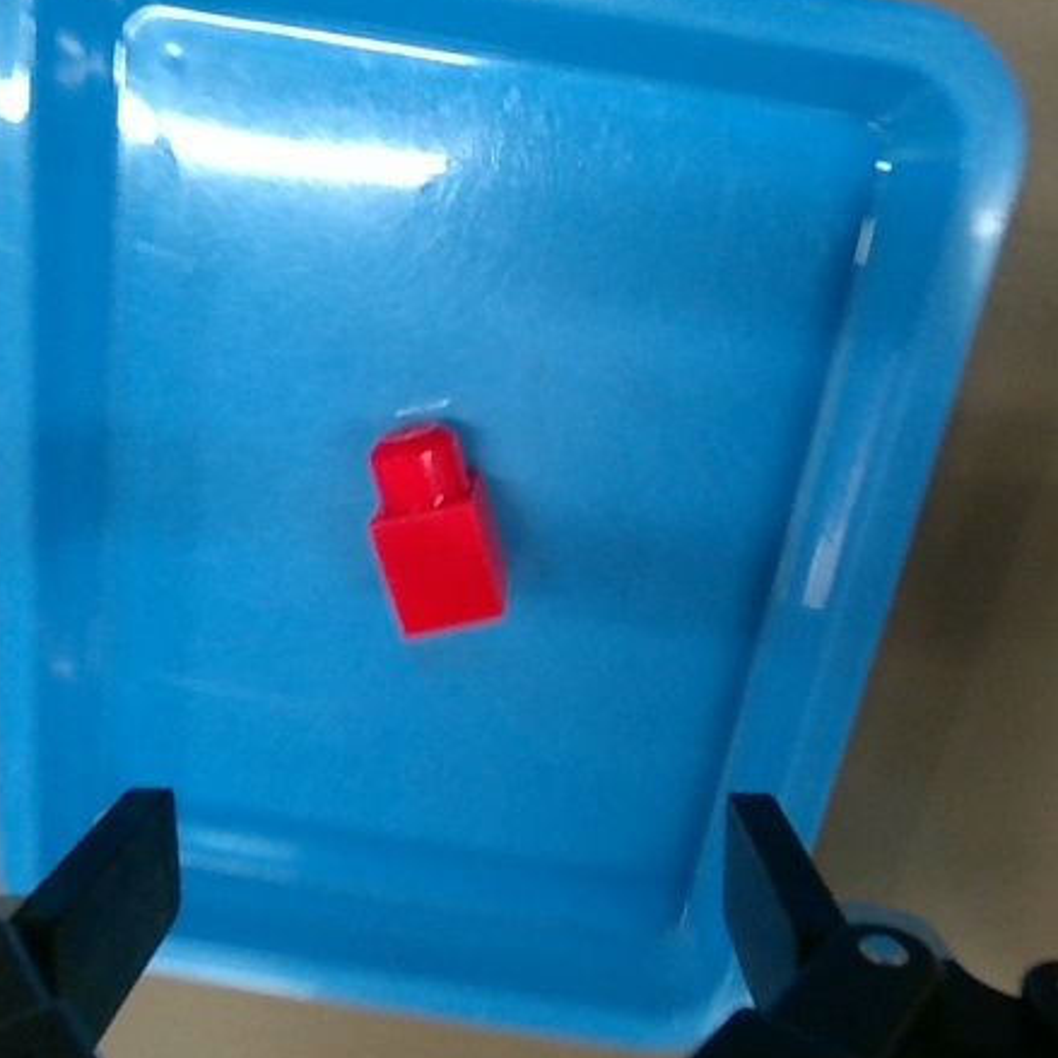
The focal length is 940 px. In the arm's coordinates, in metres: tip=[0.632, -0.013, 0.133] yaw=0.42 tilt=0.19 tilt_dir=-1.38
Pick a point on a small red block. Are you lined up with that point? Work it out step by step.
Small red block: at (437, 541)
Going straight down, the gripper lands at: (487, 612)
Offset right in the picture ~ -0.013 m
Offset up in the picture ~ 0.021 m
Picture right, in the arm's axes = (cos(yaw), sin(yaw)) = (cos(0.42), sin(0.42)) = (0.913, 0.408)
Picture up, in the arm's axes = (-sin(yaw), cos(yaw)) = (-0.408, 0.913)
Move = offset right * picture right + offset up * picture up = -0.013 * (0.913, 0.408) + 0.021 * (-0.408, 0.913) = (-0.020, 0.014) m
New position = tip + move = (0.632, -0.013) + (-0.020, 0.014) = (0.612, 0.001) m
Length of the move = sqrt((-0.020)**2 + 0.014**2) = 0.024 m
Lined up (within 0.02 m)? 0.024 >= 0.02, so no
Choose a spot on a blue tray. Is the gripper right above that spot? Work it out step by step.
Blue tray: at (20, 509)
Going straight down, the gripper lands at: (487, 612)
Offset right in the picture ~ -0.134 m
Offset up in the picture ~ 0.031 m
Picture right, in the arm's axes = (cos(yaw), sin(yaw)) = (cos(0.42), sin(0.42)) = (0.913, 0.408)
Picture up, in the arm's axes = (-sin(yaw), cos(yaw)) = (-0.408, 0.913)
Move = offset right * picture right + offset up * picture up = -0.134 * (0.913, 0.408) + 0.031 * (-0.408, 0.913) = (-0.135, -0.026) m
New position = tip + move = (0.632, -0.013) + (-0.135, -0.026) = (0.497, -0.039) m
Length of the move = sqrt((-0.135)**2 + (-0.026)**2) = 0.137 m
Lined up (within 0.02 m)? 0.137 >= 0.02, so no
